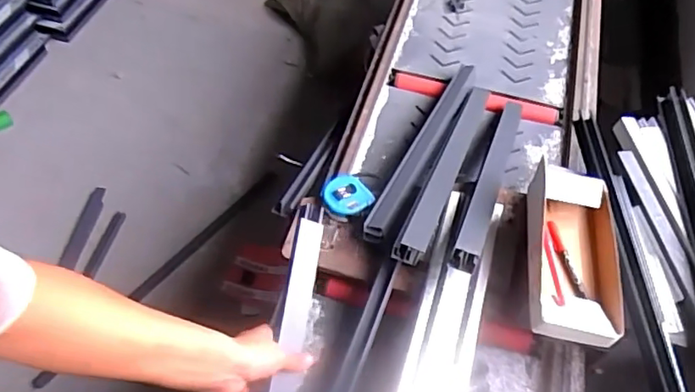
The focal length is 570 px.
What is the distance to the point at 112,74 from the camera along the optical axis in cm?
200.2

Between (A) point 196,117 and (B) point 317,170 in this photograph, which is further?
(A) point 196,117

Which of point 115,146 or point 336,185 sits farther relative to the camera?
point 115,146

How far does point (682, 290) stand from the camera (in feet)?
2.349

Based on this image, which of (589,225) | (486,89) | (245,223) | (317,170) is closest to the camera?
(589,225)

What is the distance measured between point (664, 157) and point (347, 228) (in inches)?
18.69

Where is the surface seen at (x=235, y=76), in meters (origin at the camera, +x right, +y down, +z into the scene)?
(-0.406, -0.430, 2.059)

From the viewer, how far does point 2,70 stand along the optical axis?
6.236 feet

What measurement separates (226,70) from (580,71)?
1.320 metres

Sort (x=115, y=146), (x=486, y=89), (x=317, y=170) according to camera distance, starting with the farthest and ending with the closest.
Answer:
(x=115, y=146) > (x=486, y=89) > (x=317, y=170)

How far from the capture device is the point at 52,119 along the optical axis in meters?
1.915

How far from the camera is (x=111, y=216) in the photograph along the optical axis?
5.490 ft

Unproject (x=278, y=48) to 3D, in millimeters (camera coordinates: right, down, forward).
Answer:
(-257, -548, 2122)

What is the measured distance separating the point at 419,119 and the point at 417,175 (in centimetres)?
16.3

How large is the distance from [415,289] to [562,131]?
0.431m

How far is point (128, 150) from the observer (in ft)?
6.248

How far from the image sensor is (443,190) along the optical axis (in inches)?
35.58

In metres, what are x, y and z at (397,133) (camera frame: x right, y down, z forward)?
(0.088, -0.110, 1.009)

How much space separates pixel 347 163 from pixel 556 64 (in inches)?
19.27

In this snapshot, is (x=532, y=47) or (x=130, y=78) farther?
(x=130, y=78)

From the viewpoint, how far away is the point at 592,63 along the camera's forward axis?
1.139 m

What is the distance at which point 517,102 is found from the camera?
1.051m

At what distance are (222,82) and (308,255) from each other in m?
1.479
